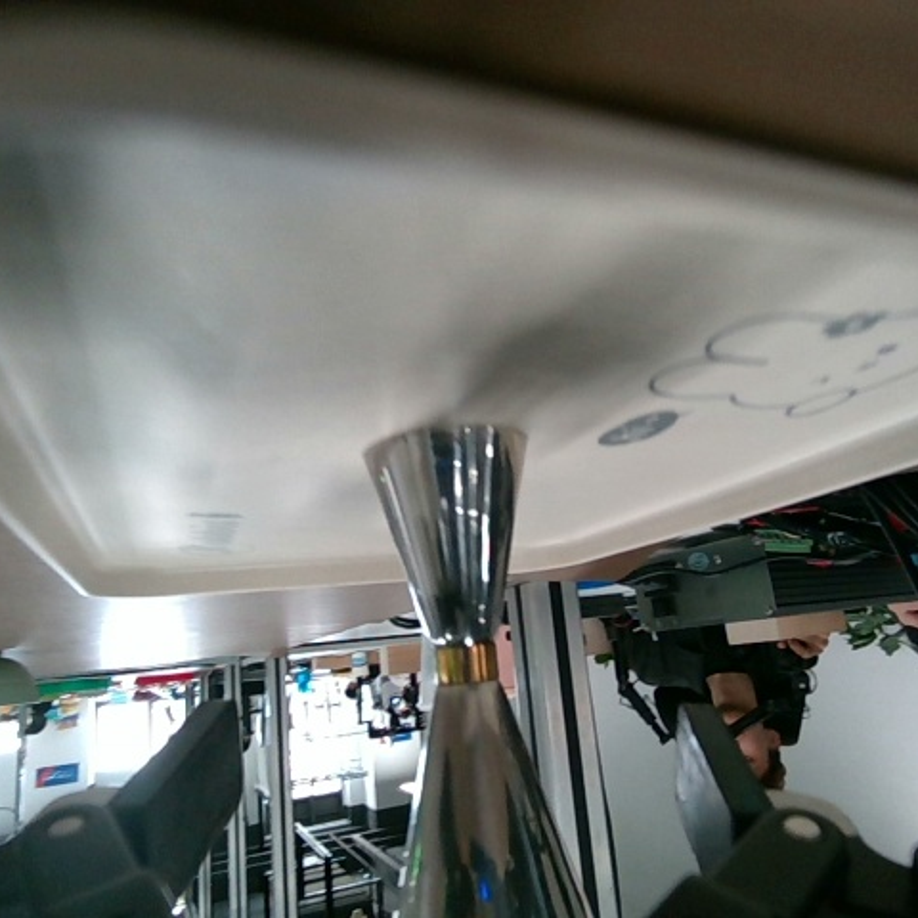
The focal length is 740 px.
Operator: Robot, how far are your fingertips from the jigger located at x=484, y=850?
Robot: I'd put it at 25 mm.
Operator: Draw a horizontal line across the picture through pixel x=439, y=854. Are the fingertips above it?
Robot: Yes.
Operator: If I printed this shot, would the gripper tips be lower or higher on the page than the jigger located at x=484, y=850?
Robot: The gripper tips are higher in the shot.
